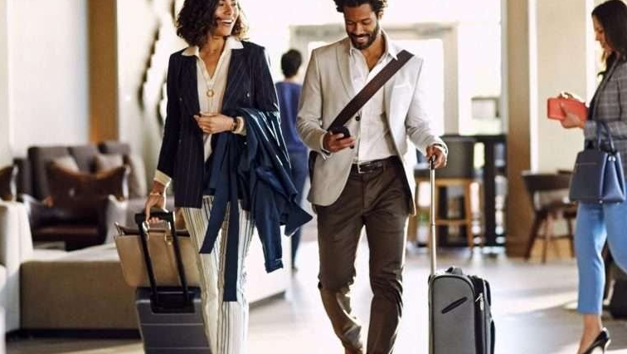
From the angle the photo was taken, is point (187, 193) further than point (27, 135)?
No

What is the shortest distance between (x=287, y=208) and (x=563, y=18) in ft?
28.7

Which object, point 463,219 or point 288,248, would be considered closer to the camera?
point 288,248

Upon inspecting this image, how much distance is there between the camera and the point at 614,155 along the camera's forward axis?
5.80 m

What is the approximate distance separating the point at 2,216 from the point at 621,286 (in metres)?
3.51

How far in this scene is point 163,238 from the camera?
5382 mm

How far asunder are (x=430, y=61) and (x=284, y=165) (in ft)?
43.1

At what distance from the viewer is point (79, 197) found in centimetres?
1022

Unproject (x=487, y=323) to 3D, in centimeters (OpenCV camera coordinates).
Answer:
(61, 51, 478)

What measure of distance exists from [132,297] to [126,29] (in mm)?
6184

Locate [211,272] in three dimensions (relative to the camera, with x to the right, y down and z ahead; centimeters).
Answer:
(-37, 34, 490)

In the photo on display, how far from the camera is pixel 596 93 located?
19.4ft

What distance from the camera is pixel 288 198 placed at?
4928 millimetres

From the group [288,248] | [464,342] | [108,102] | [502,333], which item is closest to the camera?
[464,342]

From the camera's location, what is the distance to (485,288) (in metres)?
4.80

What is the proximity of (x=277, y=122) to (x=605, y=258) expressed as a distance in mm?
3797

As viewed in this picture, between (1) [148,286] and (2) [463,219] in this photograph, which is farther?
(2) [463,219]

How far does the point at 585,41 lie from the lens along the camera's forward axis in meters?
13.1

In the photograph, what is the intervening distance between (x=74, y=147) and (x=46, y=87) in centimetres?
62

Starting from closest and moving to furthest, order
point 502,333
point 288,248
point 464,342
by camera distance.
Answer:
1. point 464,342
2. point 502,333
3. point 288,248

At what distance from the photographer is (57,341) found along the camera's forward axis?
711cm

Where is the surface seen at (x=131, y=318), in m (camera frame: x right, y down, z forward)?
(-0.95, 0.74, 7.13)

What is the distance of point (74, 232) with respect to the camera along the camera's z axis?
993cm
